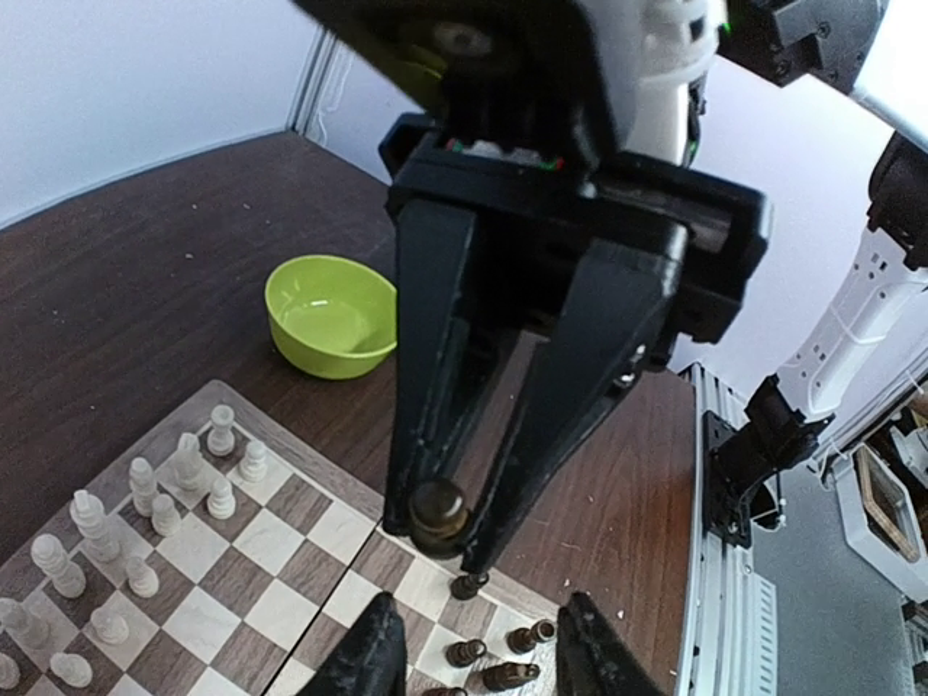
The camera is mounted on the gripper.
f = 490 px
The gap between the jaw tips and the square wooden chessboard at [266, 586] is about 181 mm.
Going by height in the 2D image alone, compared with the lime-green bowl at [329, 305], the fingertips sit lower.
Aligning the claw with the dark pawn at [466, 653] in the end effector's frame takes 8 mm left and 145 mm down.
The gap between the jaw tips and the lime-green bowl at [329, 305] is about 347 mm.
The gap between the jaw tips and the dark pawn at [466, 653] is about 166 mm.
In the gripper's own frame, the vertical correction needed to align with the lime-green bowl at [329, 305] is 34 mm down.
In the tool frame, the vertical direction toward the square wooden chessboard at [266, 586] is down.
